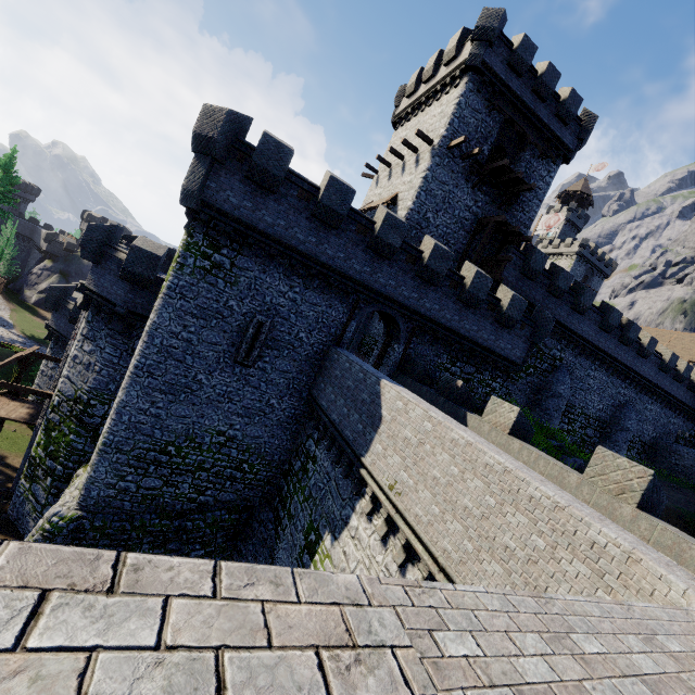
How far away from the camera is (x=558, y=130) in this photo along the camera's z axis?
2442 cm

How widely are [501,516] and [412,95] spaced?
105 feet

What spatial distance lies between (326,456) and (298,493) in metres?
2.58

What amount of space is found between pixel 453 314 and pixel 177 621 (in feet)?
62.9

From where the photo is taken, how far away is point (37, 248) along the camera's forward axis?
211 feet

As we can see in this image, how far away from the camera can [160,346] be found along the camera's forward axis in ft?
48.2

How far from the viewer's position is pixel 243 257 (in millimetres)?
15102

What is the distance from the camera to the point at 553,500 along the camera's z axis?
596 centimetres

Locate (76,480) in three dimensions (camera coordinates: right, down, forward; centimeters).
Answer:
(-1315, 645, 1686)

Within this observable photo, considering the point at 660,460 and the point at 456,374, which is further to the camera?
the point at 660,460

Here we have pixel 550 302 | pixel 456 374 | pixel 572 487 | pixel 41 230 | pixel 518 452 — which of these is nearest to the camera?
pixel 572 487

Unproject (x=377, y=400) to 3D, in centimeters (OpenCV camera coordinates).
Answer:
(101, 179, 1178)

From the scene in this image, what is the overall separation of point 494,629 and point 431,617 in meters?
0.43

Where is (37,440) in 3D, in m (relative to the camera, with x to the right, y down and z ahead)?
(-17.09, 5.12, 19.16)

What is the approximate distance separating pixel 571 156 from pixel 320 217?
71.5ft

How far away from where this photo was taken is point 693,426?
123 feet

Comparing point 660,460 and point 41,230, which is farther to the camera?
point 41,230

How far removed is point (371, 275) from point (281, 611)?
16166 millimetres

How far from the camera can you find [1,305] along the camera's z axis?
4966cm

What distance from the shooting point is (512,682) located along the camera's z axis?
5.31ft

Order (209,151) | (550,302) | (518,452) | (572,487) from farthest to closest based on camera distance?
(550,302), (209,151), (518,452), (572,487)

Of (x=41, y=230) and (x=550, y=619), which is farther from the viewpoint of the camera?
(x=41, y=230)

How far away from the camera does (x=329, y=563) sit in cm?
1164
